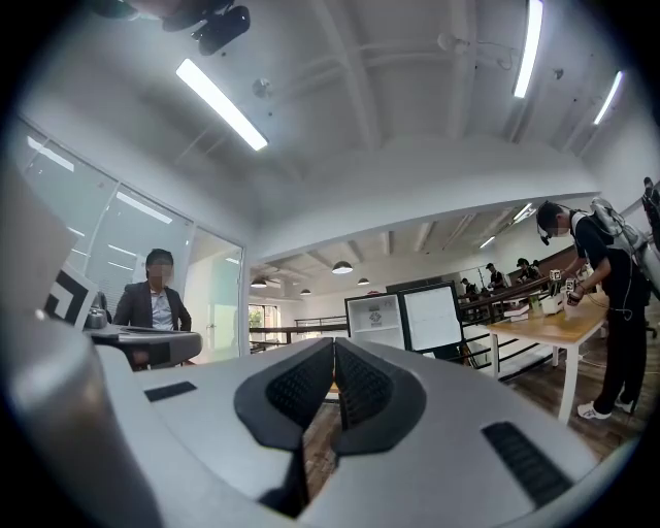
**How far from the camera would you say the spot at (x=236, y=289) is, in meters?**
2.209

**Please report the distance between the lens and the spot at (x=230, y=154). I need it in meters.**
1.984

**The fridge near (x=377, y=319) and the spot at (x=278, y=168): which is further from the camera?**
spot at (x=278, y=168)

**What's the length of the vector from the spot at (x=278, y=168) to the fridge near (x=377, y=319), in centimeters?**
281.8

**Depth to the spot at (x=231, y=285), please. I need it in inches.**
89.1

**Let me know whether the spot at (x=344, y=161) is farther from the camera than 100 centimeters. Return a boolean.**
true

